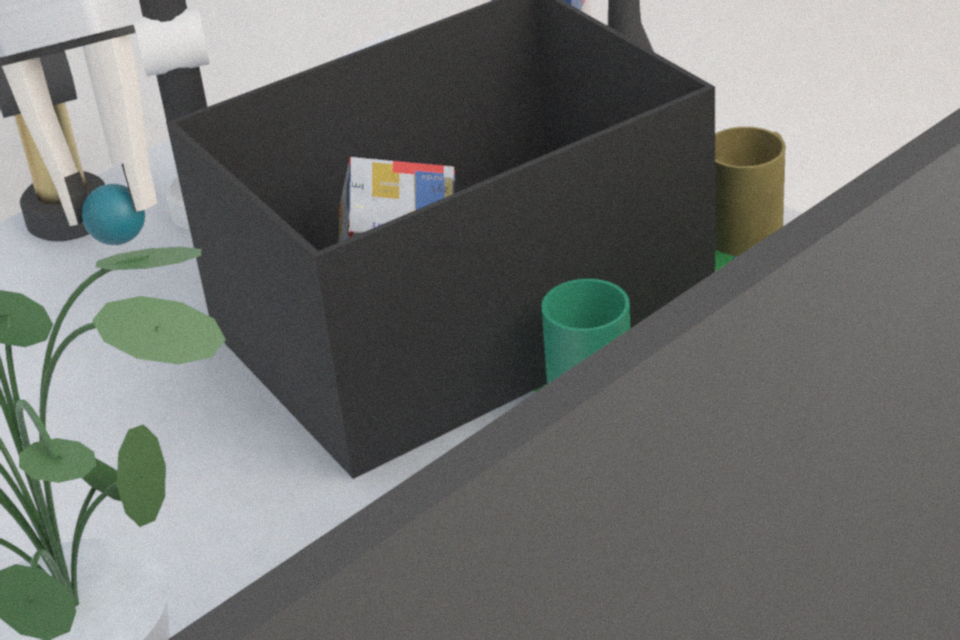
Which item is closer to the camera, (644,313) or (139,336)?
(139,336)

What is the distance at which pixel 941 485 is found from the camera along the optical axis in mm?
997

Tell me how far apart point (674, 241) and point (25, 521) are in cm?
62.4

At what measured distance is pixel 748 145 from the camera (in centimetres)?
158.5

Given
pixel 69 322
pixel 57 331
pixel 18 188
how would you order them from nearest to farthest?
pixel 57 331 < pixel 69 322 < pixel 18 188

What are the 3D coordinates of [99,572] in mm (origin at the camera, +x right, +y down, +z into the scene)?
(-259, 172, 1148)

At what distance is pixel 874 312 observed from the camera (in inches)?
33.54

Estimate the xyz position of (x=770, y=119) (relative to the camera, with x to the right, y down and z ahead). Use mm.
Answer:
(553, -381, 3211)

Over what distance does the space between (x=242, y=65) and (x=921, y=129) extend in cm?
140.0

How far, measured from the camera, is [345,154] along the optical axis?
5.040 ft

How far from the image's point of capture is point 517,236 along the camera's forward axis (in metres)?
1.35

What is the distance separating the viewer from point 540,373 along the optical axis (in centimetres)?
143.8

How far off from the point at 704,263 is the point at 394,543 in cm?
87.9

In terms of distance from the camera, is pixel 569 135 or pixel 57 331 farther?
pixel 569 135

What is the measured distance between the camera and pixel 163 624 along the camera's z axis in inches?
44.11

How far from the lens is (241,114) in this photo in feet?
4.77

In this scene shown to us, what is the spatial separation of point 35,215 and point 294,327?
1.504 feet
